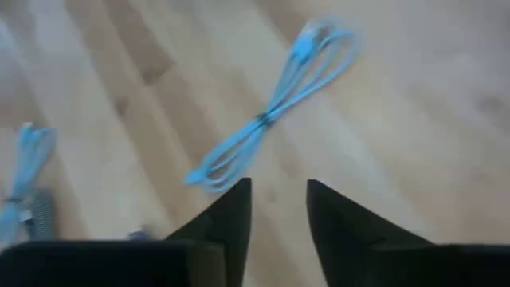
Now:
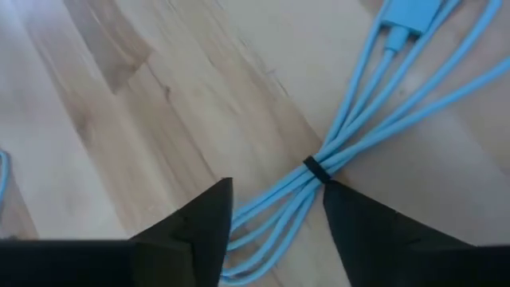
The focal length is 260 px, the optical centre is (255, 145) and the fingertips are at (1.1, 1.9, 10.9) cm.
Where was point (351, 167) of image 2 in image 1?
[281, 116]
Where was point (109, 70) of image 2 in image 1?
[145, 71]
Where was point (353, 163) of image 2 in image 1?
[284, 114]
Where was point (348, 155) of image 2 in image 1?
[281, 110]
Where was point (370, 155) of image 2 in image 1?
[290, 110]
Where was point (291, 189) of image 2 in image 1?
[249, 131]
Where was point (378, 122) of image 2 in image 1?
[293, 95]
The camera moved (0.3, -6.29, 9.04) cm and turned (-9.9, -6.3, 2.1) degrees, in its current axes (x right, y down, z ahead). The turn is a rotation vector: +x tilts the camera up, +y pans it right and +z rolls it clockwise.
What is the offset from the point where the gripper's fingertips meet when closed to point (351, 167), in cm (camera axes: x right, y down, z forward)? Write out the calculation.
Match in image 1: (281, 116)
Lens distortion: small
Corrected for the turn = (281, 116) rotated by (9.9, 6.3, -2.1) degrees = (310, 67)
Shift in y = 67 - 167 = -100 px
Pixels from centre = 67 - 145 = -78 px
Depth = (focal length × move down - pixels from centre × move ahead) / shift = (260 × (-6.29) - (-78) × 9.04) / (-100) = (-1635.4 - (-705.12)) / (-100) = -930.28 / (-100) = 9.3 cm
Right of the camera = (x - centre x) × depth / focal length = (351 - 255) × 9.3 / 260 = 3.4 cm
Down from the camera = (y - centre y) × depth / focal length = (167 - 145) × 9.3 / 260 = 0.8 cm
Offset = (right, down, depth) - fingertips = (3.4, 0.8, 9.3) - (1.1, 1.9, 10.9) = (2.3, -1.1, -1.6) cm
Is that point where the fingertips would close? maybe
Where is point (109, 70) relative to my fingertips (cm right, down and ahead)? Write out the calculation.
Match in image 1: (145, 71)
Lens distortion: small
Corrected for the turn = (145, 71) rotated by (9.9, 6.3, -2.1) degrees = (168, 27)
Shift in x = 168 - 109 = 59 px
Pixels from centre = 168 - 255 = -87 px
Depth = (focal length × move right - pixels from centre × move ahead) / shift = (260 × 0.3 - (-87) × 9.04) / 59 = (78 - (-786.48)) / 59 = 864.48 / 59 = 14.7 cm
Right of the camera = (x - centre x) × depth / focal length = (109 - 255) × 14.7 / 260 = -8.3 cm
Down from the camera = (y - centre y) × depth / focal length = (70 - 145) × 14.7 / 260 = -4.2 cm
Offset = (right, down, depth) - fingertips = (-8.3, -4.2, 14.7) - (1.1, 1.9, 10.9) = (-9.4, -6.1, 3.8) cm
Is that point where the fingertips would close? no
